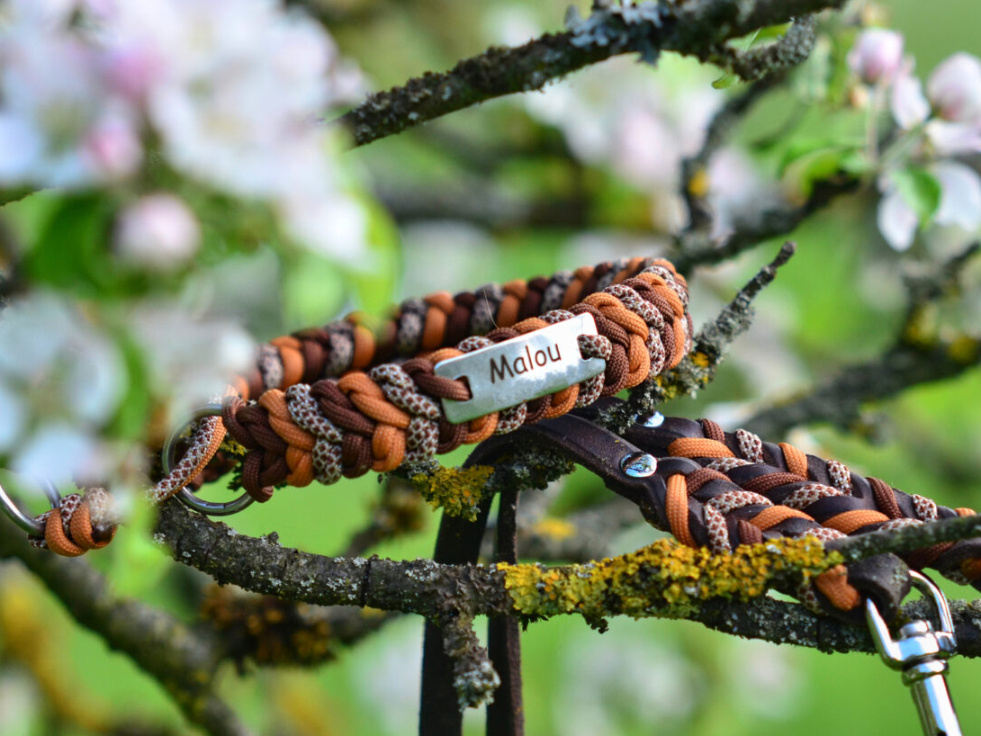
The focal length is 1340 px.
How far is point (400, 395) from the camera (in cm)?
27.5
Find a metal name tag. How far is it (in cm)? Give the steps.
Location: (519, 369)
Edge pixels: (441, 400), (597, 331)
Size in pixels = sqrt((597 - 441)^2 + (400 - 331)^2) = 171 px
Real size: about 3.5 cm
Distance from the camera = focal length * real size / size in pixels = 1340 * 3.5 / 171 = 27.4 cm
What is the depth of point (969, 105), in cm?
36.9
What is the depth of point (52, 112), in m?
0.19
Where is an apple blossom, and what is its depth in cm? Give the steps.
Location: (929, 133)
Edge pixels: (898, 37), (942, 222)
Size in pixels = sqrt((942 - 898)^2 + (222 - 37)^2) = 190 px
Real size: about 5.3 cm
Distance from the camera = focal length * real size / size in pixels = 1340 * 5.3 / 190 = 37.4 cm
